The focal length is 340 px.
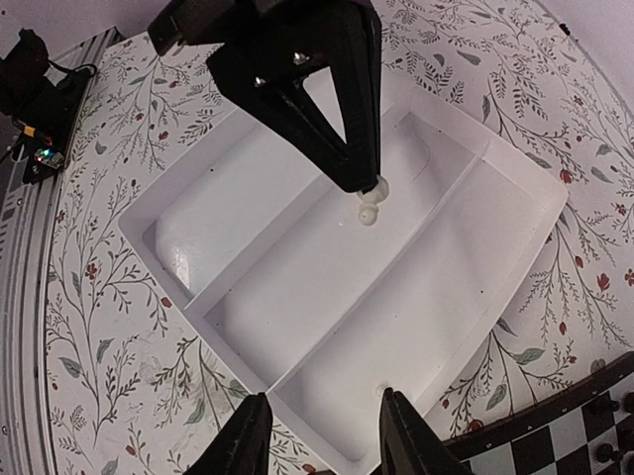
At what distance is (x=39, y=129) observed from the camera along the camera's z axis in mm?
317

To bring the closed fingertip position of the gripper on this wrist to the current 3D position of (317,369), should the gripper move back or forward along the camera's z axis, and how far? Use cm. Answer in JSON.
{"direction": "forward", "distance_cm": 12.9}

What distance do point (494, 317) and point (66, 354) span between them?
1.192 feet

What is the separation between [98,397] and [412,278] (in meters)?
0.280

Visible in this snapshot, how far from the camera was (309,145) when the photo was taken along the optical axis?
0.471 feet

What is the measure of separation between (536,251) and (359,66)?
189mm

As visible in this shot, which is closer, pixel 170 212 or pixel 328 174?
pixel 328 174

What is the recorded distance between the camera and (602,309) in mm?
212

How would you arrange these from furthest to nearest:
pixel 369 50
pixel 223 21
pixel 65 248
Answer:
pixel 65 248
pixel 369 50
pixel 223 21

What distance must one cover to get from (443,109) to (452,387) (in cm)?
22.3

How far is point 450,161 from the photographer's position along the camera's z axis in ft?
0.894

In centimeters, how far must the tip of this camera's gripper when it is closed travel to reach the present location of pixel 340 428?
13.9

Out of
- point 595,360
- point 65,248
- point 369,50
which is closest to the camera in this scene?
point 369,50

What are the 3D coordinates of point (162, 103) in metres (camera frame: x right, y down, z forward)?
(-0.178, -0.151, 0.341)

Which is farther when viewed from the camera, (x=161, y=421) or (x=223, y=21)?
(x=161, y=421)

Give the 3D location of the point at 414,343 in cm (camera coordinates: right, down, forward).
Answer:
(6.7, 7.6, 22.2)

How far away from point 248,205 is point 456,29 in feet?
1.111

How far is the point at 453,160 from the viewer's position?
27.3 centimetres

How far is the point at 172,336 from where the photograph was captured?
0.791 feet

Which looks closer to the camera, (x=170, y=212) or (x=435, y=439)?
(x=435, y=439)

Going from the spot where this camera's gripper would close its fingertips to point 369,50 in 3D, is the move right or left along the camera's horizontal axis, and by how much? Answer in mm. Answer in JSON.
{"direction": "right", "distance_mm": 21}

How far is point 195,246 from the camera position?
265 millimetres

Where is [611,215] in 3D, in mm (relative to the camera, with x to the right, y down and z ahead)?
(283, -19, 241)

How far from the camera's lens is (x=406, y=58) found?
33.0 centimetres

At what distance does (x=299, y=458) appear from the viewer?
0.201 metres

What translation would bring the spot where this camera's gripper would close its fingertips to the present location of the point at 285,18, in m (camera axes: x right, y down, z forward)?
(-0.013, -0.130, 0.011)

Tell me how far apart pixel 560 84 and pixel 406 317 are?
337 millimetres
